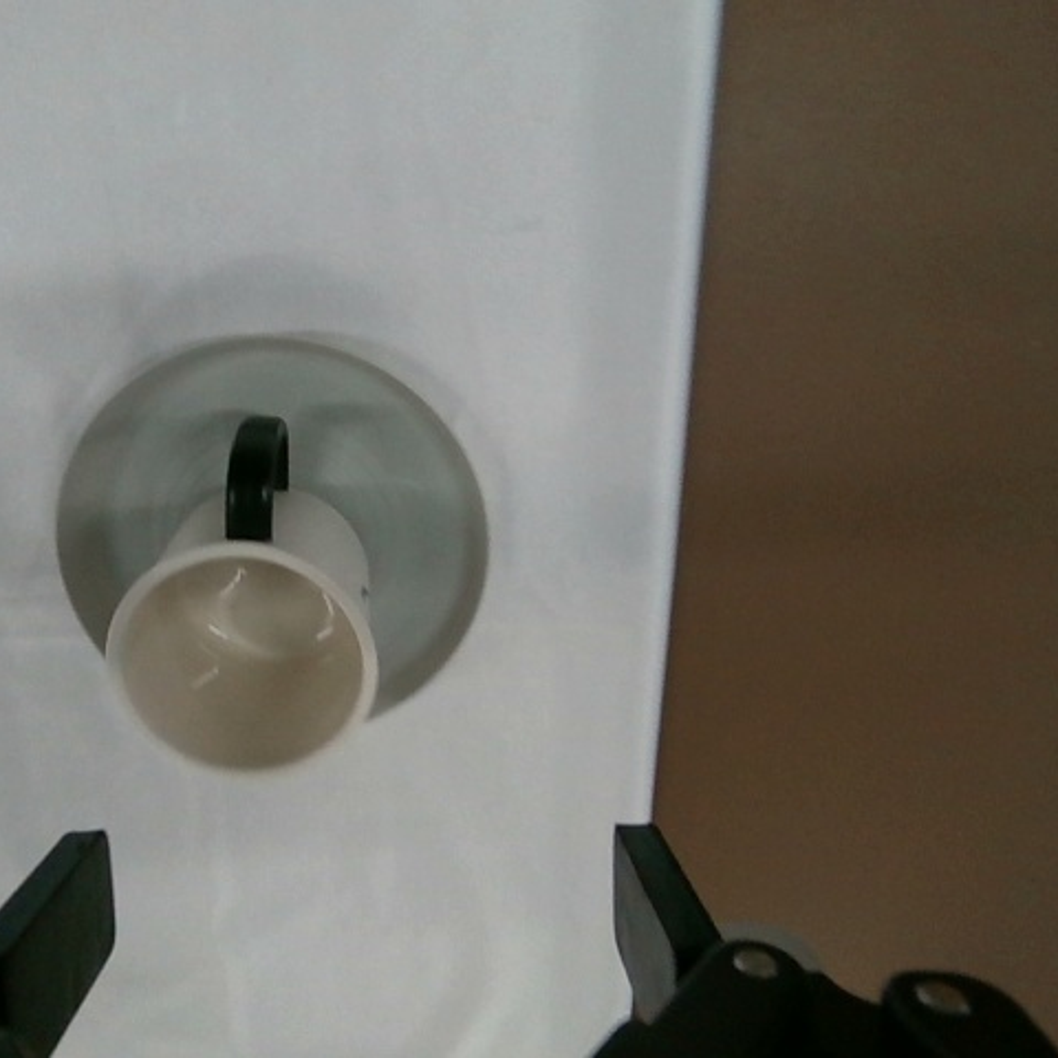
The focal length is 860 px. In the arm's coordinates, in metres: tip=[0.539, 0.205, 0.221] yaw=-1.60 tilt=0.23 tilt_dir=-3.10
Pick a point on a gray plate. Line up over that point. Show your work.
Gray plate: pixel (373, 450)
Where the gripper would land: (381, 504)
Gap right in the picture ≈ -0.003 m
Gap up in the picture ≈ 0.023 m
Picture right, in the arm's axes = (cos(yaw), sin(yaw)) = (cos(-1.60), sin(-1.60)) = (-0.029, -1.000)
Picture up, in the arm's axes = (-sin(yaw), cos(yaw)) = (1.000, -0.029)
Move = gap right × picture right + gap up × picture up = -0.003 × (-0.029, -1.000) + 0.023 × (1.000, -0.029) = (0.023, 0.002) m
Target = tip + move = (0.539, 0.205) + (0.023, 0.002) = (0.562, 0.207) m
Length of the move = √(0.023² + 0.002²) = 0.023 m
Already lined up (within 0.02 m)? 0.023 ≥ 0.02, so no
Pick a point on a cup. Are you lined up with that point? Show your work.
Cup: pixel (241, 644)
Where the gripper would land: (381, 504)
Gap right in the picture ≈ -0.065 m
Gap up in the picture ≈ -0.068 m
Picture right, in the arm's axes = (cos(yaw), sin(yaw)) = (cos(-1.60), sin(-1.60)) = (-0.029, -1.000)
Picture up, in the arm's axes = (-sin(yaw), cos(yaw)) = (1.000, -0.029)
Move = gap right × picture right + gap up × picture up = -0.065 × (-0.029, -1.000) + (-0.068) × (1.000, -0.029) = (-0.066, 0.067) m
Target = tip + move = (0.539, 0.205) + (-0.066, 0.067) = (0.473, 0.272) m
Length of the move = √((-0.066)² + 0.067²) = 0.094 m
Lined up (within 0.02 m)? 0.094 ≥ 0.02, so no
